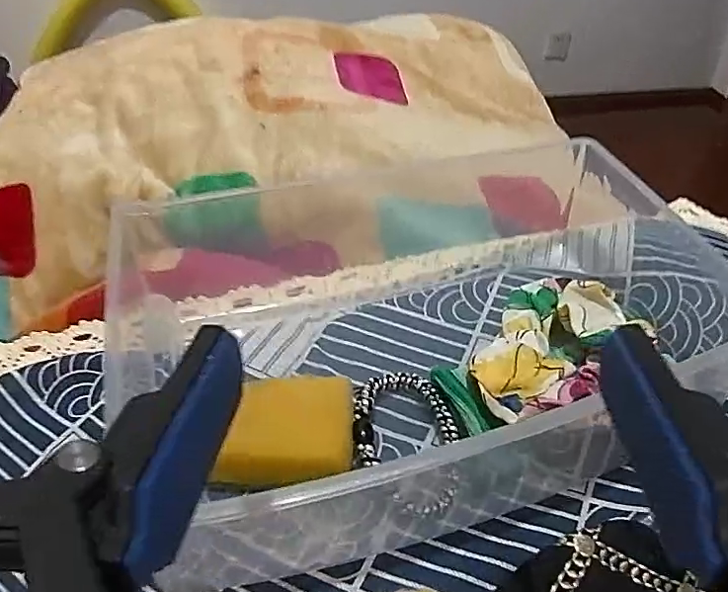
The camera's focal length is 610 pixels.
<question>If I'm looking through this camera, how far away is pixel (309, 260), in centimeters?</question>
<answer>Roughly 31.0 cm from the viewpoint.</answer>
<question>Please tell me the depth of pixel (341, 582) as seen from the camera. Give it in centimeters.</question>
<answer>The camera is 21.5 cm from pixel (341, 582).</answer>
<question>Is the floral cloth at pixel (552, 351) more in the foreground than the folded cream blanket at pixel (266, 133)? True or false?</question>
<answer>True.</answer>
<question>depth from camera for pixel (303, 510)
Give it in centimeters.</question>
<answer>The camera is 16.9 cm from pixel (303, 510).</answer>
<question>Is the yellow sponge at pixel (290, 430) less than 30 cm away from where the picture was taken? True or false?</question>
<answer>True.</answer>
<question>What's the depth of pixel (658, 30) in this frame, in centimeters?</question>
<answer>Approximately 178.1 cm.</answer>
